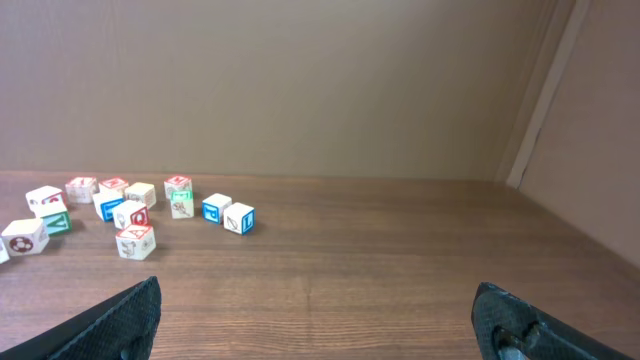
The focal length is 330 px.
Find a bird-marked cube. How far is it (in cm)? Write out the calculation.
Pixel: (25, 236)
Endpoints: (23, 220), (27, 254)
Apparent span = √((27 − 23)² + (254 − 220)²) = 34 px
True span ≈ 4.0 cm
Distance from the camera = focal length × true span / apparent span = 330 × 4.0 / 34 = 38.8 cm
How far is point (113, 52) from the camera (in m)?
0.508
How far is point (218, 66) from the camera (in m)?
0.537
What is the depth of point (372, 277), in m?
0.393
